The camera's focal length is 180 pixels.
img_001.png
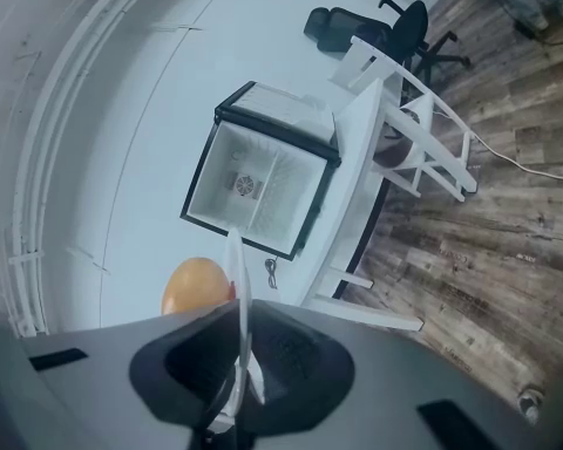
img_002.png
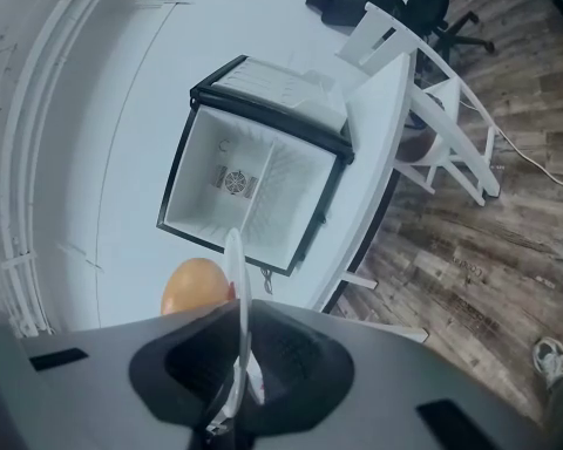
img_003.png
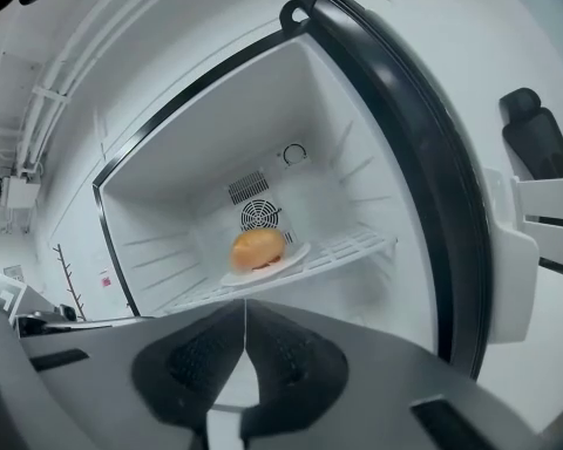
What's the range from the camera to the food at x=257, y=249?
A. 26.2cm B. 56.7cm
A. 26.2cm
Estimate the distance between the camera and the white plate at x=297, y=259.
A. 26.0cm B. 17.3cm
A. 26.0cm
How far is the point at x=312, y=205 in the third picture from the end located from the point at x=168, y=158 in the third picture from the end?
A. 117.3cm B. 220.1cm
A. 117.3cm
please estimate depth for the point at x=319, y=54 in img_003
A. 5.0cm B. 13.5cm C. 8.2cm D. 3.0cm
B. 13.5cm
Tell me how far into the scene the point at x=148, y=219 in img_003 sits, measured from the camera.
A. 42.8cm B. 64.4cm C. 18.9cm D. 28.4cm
D. 28.4cm
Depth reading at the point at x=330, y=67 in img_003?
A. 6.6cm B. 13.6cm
B. 13.6cm
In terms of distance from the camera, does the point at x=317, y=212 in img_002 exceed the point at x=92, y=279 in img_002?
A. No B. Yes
A. No
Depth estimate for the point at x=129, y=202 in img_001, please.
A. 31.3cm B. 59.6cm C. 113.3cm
C. 113.3cm
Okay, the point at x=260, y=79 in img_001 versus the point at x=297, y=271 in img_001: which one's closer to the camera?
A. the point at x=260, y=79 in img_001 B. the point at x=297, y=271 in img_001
B. the point at x=297, y=271 in img_001
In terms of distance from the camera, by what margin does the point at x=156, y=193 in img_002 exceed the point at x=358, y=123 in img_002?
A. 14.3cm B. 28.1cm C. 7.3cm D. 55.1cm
D. 55.1cm
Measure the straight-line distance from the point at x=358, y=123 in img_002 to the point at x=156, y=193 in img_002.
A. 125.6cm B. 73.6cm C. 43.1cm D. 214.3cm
A. 125.6cm
